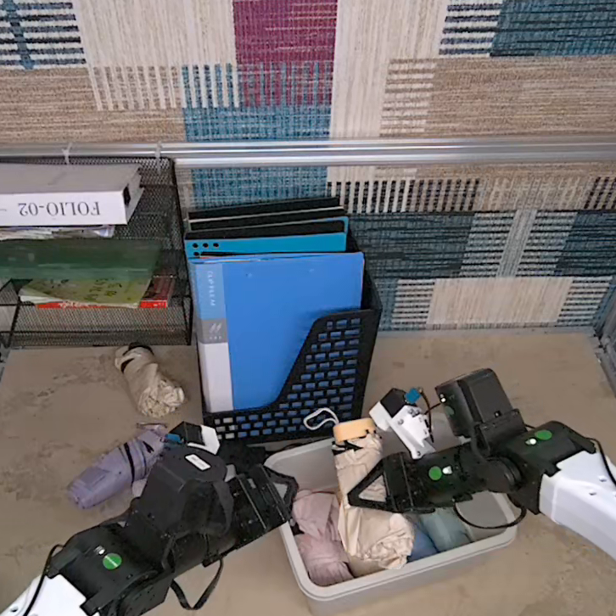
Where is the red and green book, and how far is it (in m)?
(155, 293), 1.034 m
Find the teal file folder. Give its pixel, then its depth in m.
(328, 234), 0.956 m
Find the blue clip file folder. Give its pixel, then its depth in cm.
(256, 315), 91.7 cm
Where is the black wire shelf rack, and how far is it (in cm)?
(128, 283), 104.0 cm
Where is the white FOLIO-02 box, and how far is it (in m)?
(86, 198), 0.805 m
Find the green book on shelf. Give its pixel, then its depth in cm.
(23, 260), 99.4 cm
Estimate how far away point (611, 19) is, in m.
0.84
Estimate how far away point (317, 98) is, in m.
0.92
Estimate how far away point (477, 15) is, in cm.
83.0
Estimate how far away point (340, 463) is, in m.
0.81
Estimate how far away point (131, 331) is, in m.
1.24
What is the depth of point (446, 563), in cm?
79.6
